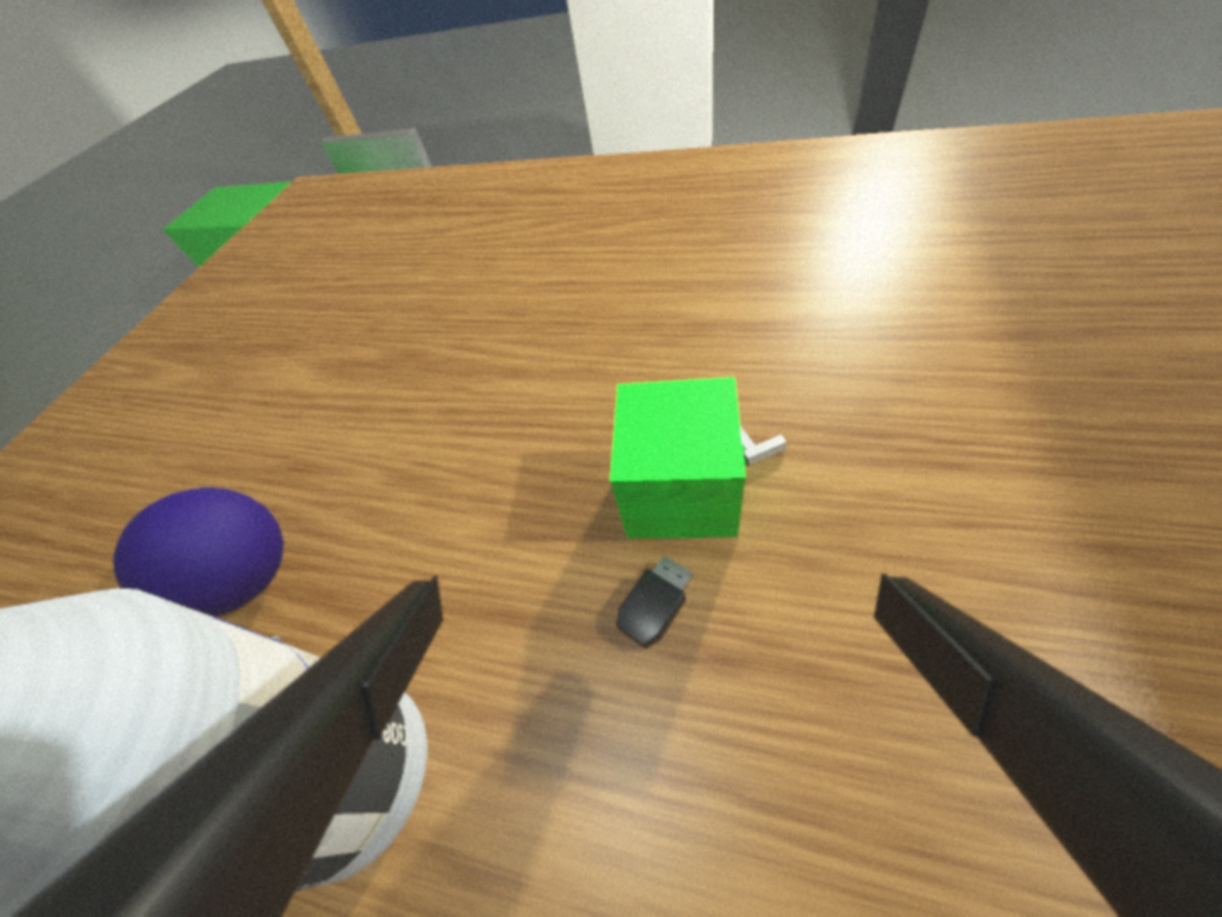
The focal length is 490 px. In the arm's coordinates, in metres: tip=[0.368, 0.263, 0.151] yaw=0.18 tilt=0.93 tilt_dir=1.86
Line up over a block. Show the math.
Block: pixel (678, 459)
Spot straight below the gripper: (676, 674)
Offset right in the image ≈ 0.009 m
Offset up in the image ≈ 0.064 m
Image right, in the arm's axes = (cos(yaw), sin(yaw)) = (cos(0.18), sin(0.18)) = (0.984, 0.179)
Image up, in the arm's axes = (-sin(yaw), cos(yaw)) = (-0.179, 0.984)
Move = offset right × image right + offset up × image up = 0.009 × (0.984, 0.179) + 0.064 × (-0.179, 0.984) = (-0.003, 0.065) m
Target = tip + move = (0.368, 0.263) + (-0.003, 0.065) = (0.365, 0.328) m
Distance to move = √((-0.003)² + 0.065²) = 0.065 m
Already lined up (within 0.02 m)? 0.065 ≥ 0.02, so no
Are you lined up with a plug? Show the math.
Plug: pixel (654, 603)
Spot straight below the gripper: (676, 674)
Offset right in the image ≈ -0.006 m
Offset up in the image ≈ 0.023 m
Image right, in the arm's axes = (cos(yaw), sin(yaw)) = (cos(0.18), sin(0.18)) = (0.984, 0.179)
Image up, in the arm's axes = (-sin(yaw), cos(yaw)) = (-0.179, 0.984)
Move = offset right × image right + offset up × image up = -0.006 × (0.984, 0.179) + 0.023 × (-0.179, 0.984) = (-0.010, 0.022) m
Target = tip + move = (0.368, 0.263) + (-0.010, 0.022) = (0.358, 0.285) m
Distance to move = √((-0.010)² + 0.022²) = 0.024 m
Lined up (within 0.02 m)? 0.024 ≥ 0.02, so no
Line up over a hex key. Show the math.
Hex key: pixel (761, 449)
Spot straight below the gripper: (676, 674)
Offset right in the image ≈ 0.047 m
Offset up in the image ≈ 0.094 m
Image right, in the arm's axes = (cos(yaw), sin(yaw)) = (cos(0.18), sin(0.18)) = (0.984, 0.179)
Image up, in the arm's axes = (-sin(yaw), cos(yaw)) = (-0.179, 0.984)
Move = offset right × image right + offset up × image up = 0.047 × (0.984, 0.179) + 0.094 × (-0.179, 0.984) = (0.029, 0.101) m
Target = tip + move = (0.368, 0.263) + (0.029, 0.101) = (0.397, 0.364) m
Distance to move = √(0.029² + 0.101²) = 0.105 m
Already lined up (within 0.02 m)? 0.105 ≥ 0.02, so no
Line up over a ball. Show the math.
Ball: pixel (201, 551)
Spot straight below the gripper: (676, 674)
Offset right in the image ≈ -0.179 m
Offset up in the image ≈ 0.042 m
Image right, in the arm's axes = (cos(yaw), sin(yaw)) = (cos(0.18), sin(0.18)) = (0.984, 0.179)
Image up, in the arm's axes = (-sin(yaw), cos(yaw)) = (-0.179, 0.984)
Move = offset right × image right + offset up × image up = -0.179 × (0.984, 0.179) + 0.042 × (-0.179, 0.984) = (-0.184, 0.009) m
Target = tip + move = (0.368, 0.263) + (-0.184, 0.009) = (0.184, 0.272) m
Distance to move = √((-0.184)² + 0.009²) = 0.184 m
Already lined up (within 0.02 m)? 0.184 ≥ 0.02, so no
